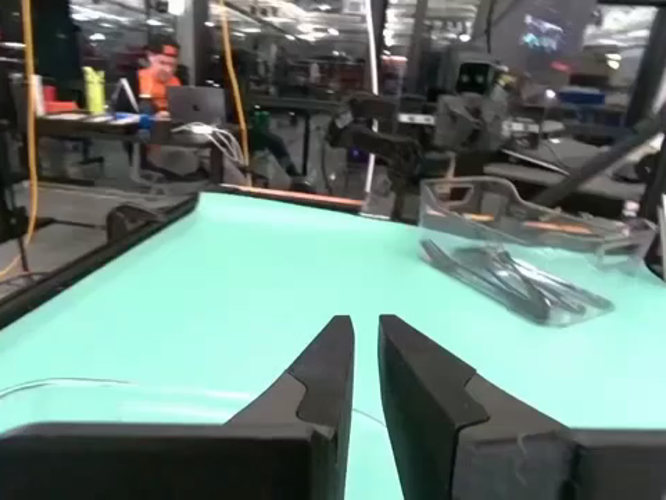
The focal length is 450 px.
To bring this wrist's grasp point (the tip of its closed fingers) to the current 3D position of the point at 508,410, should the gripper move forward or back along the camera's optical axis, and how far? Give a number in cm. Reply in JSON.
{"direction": "back", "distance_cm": 4.8}

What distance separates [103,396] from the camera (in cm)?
32.5

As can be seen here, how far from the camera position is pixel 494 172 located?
1041mm

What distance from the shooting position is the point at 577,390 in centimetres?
38.8

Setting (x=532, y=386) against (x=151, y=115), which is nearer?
(x=532, y=386)

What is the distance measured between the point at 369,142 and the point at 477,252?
298 mm

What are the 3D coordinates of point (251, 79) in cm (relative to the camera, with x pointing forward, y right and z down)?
(364.3, -66.4, -138.4)

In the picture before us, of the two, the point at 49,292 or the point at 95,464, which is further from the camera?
the point at 49,292

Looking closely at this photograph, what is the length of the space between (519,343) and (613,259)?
1.147 feet

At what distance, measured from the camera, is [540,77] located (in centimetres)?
125.2

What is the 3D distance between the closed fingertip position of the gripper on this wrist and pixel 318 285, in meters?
0.423

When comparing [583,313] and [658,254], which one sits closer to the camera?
[583,313]

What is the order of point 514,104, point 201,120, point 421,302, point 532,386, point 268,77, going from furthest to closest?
point 268,77, point 201,120, point 514,104, point 421,302, point 532,386

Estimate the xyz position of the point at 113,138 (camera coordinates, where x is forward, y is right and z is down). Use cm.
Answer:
(205.1, -102.2, -51.9)

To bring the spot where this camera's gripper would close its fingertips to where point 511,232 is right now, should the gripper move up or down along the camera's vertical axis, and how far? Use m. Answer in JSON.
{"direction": "up", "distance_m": 0.048}

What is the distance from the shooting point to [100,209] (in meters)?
3.389

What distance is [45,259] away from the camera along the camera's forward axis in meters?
2.516

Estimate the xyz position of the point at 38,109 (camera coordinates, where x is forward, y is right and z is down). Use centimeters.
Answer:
(211.8, -142.7, -68.1)

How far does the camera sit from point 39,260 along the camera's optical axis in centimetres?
249.0

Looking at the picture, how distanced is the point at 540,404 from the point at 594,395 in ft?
0.185

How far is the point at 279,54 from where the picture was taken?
357.7 cm

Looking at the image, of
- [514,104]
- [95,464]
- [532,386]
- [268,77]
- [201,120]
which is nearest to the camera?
[95,464]

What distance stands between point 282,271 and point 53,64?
3634 mm

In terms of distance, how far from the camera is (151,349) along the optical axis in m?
0.386

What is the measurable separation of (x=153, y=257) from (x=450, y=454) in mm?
554

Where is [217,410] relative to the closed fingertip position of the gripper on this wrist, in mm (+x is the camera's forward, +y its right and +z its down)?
(215, -92, 97)

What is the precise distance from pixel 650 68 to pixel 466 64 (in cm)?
377.7
